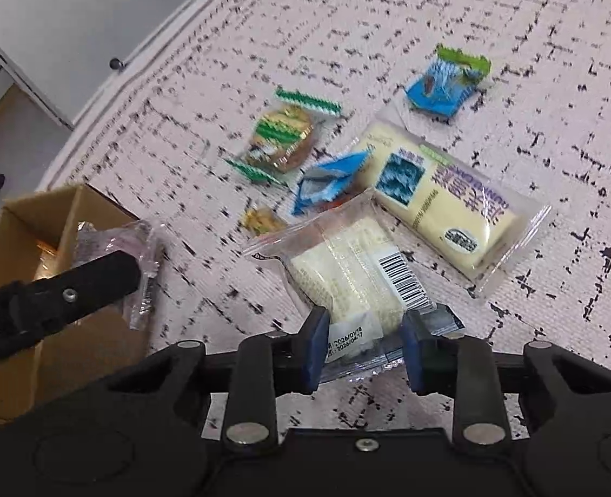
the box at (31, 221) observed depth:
12 inches.
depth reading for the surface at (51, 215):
11 inches.
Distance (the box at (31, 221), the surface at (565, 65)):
19 inches.
